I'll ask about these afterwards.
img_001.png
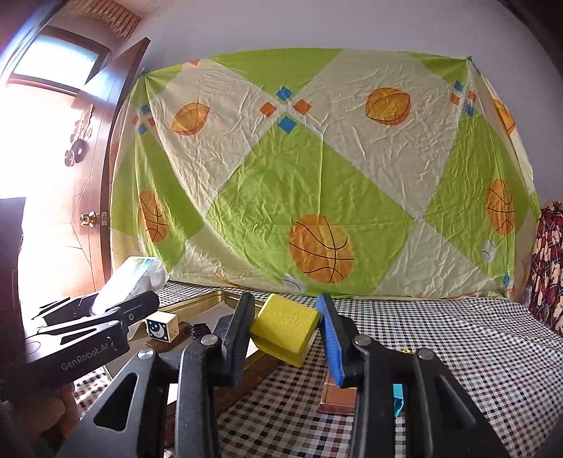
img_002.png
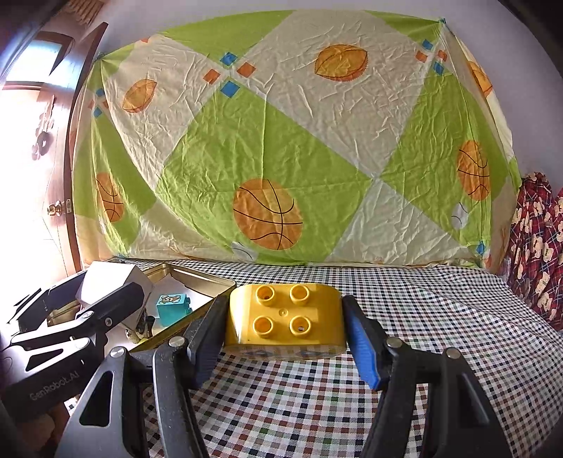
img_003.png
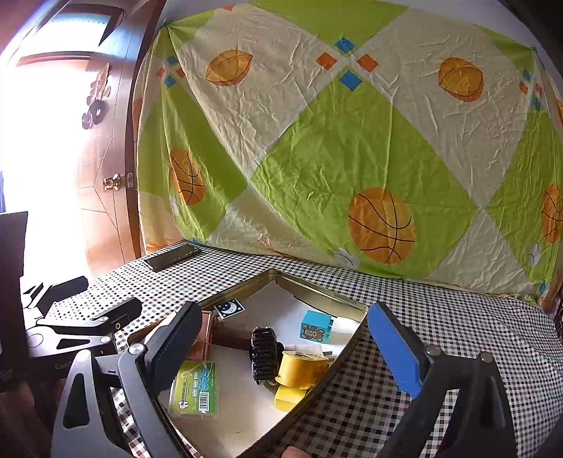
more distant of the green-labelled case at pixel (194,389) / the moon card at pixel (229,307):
the moon card
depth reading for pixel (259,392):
200 millimeters
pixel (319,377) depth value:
182 millimeters
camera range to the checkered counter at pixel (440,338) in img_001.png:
282 millimeters
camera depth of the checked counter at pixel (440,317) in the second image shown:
265 millimeters
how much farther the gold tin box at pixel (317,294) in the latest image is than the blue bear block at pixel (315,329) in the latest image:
73 millimeters
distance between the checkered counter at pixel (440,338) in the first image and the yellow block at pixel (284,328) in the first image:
361 millimeters
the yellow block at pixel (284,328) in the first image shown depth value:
93 millimeters
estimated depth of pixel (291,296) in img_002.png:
94 millimeters
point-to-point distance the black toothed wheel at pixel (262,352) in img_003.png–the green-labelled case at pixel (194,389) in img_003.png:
87 millimeters
